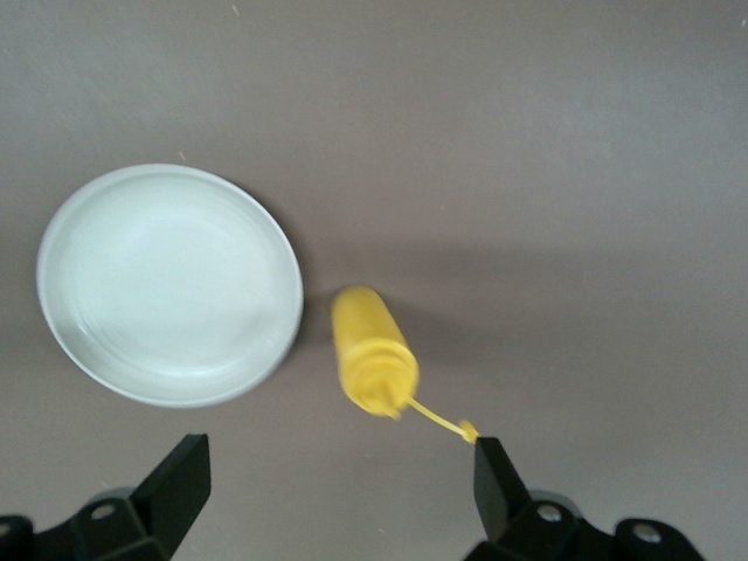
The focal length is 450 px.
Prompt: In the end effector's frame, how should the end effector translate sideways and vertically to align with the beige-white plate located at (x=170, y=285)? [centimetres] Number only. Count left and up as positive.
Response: [+16.0, +3.2]

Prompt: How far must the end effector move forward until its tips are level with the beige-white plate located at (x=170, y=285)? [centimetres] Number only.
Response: 22.0

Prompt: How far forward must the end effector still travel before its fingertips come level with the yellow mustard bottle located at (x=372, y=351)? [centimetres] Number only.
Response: 11.8

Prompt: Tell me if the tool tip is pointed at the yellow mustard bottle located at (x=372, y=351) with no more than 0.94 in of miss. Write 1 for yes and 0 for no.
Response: 1

